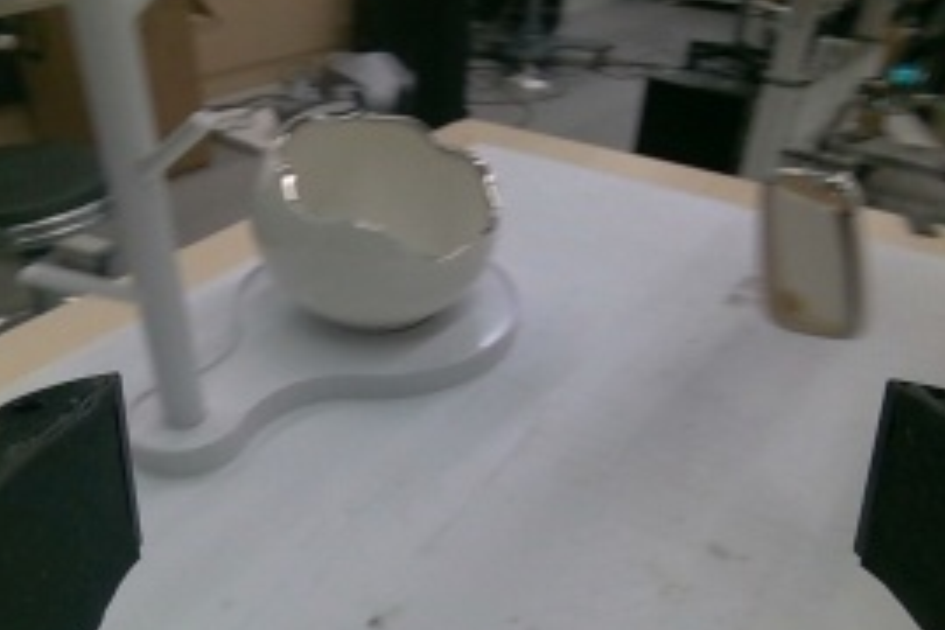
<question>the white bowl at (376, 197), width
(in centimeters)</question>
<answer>13.2 centimeters</answer>
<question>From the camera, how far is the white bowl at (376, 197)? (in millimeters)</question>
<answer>460 millimeters</answer>
